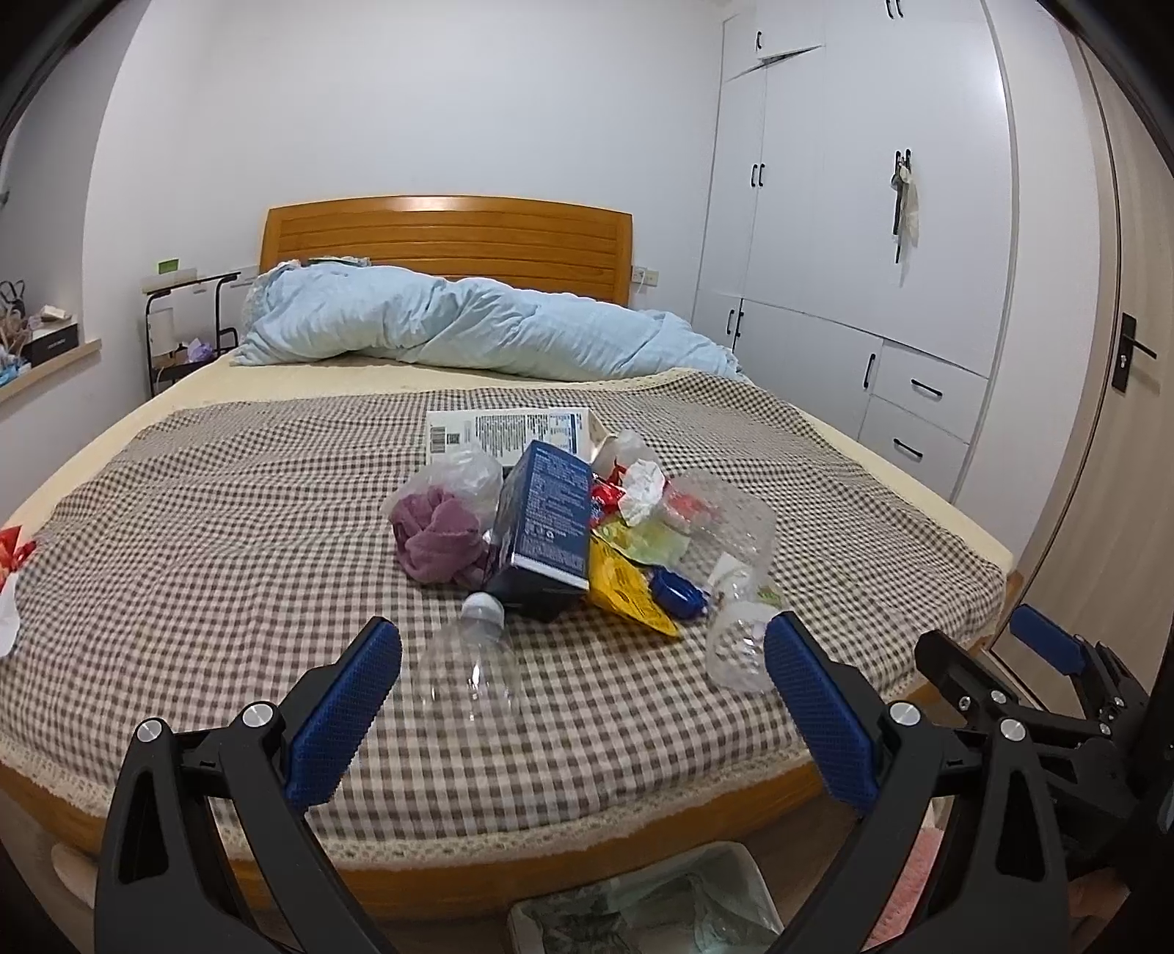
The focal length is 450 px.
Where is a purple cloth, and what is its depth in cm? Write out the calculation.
Location: (438, 531)
Edge pixels: (423, 493), (452, 581)
Span in pixels = √((452 − 423)² + (581 − 493)²) = 93 px
Real span ≈ 7.2 cm
Distance = focal length × real span / span in pixels = 450 × 7.2 / 93 = 34.8 cm
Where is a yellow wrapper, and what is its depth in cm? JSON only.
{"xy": [617, 584], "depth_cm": 34.1}
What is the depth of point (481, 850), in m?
0.200
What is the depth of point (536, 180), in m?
1.774
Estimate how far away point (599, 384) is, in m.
1.020
